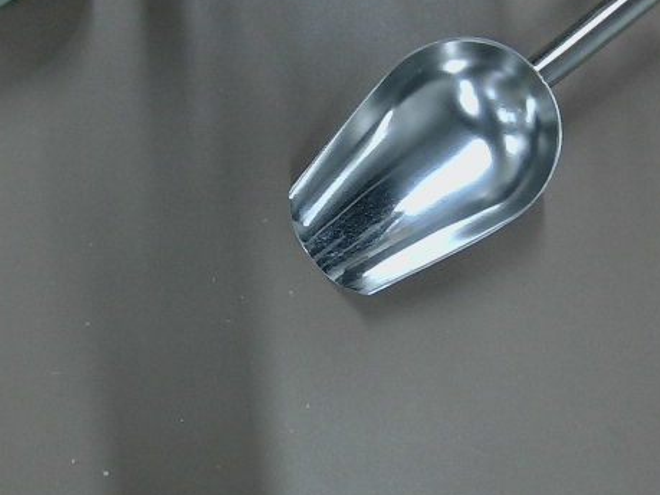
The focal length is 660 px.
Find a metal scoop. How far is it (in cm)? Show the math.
Location: (446, 153)
Edges: (442, 40), (557, 155)
Apparent span = √((557 − 442)² + (155 − 40)²) = 163 px
True span ≈ 8.1 cm
Depth = focal length × true span / apparent span = 660 × 8.1 / 163 = 32.8 cm
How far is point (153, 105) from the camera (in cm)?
37.6
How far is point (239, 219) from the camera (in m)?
0.373
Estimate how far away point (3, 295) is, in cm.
37.5
